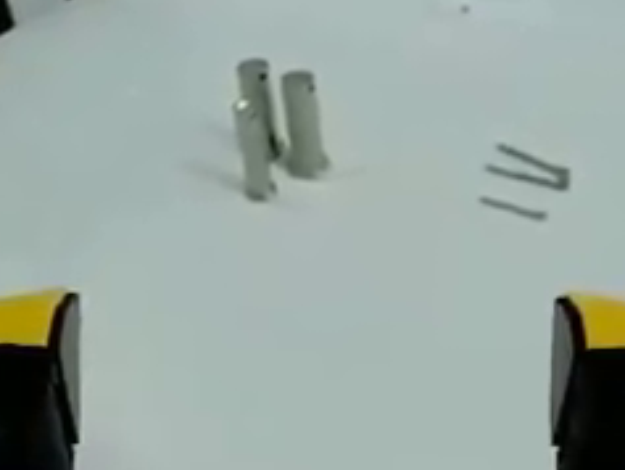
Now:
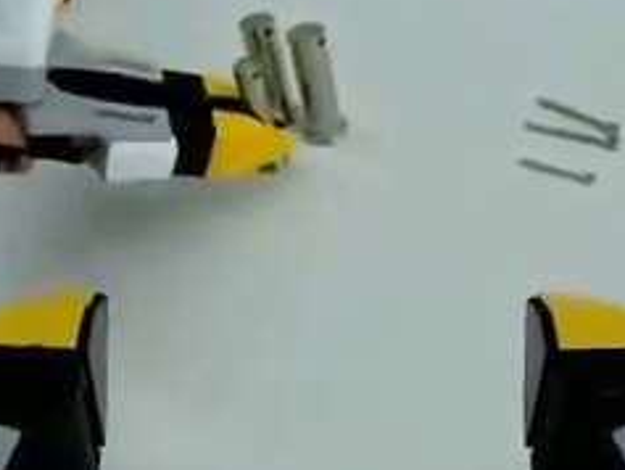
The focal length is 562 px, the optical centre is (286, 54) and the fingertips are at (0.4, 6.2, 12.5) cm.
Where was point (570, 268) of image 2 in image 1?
[524, 293]
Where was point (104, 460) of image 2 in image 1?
[78, 459]
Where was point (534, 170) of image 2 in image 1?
[493, 207]
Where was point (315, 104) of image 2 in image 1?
[301, 143]
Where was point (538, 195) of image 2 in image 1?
[496, 231]
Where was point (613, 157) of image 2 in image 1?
[562, 197]
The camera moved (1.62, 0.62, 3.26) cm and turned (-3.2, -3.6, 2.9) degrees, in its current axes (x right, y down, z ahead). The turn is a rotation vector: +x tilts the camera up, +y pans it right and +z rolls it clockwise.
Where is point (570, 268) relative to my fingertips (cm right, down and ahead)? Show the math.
In image 1: (524, 293)
Lens distortion: too large to triangulate
Estimated depth ≈ 20.0 cm
Right of the camera ≈ 11.8 cm
Down from the camera ≈ 8.9 cm
Offset = (right, down, depth) − fingertips = (11.8, 8.9, 20.0) − (0.4, 6.2, 12.5) = (11.4, 2.7, 7.5) cm
Between the fingers? no
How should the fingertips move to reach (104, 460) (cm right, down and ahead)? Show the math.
In image 1: (78, 459)
Lens distortion: too large to triangulate
Estimated depth ≈ 16.1 cm
Right of the camera ≈ -6.8 cm
Down from the camera ≈ 15.2 cm
Offset = (right, down, depth) − fingertips = (-6.8, 15.2, 16.1) − (0.4, 6.2, 12.5) = (-7.2, 9.0, 3.6) cm
Between the fingers? no
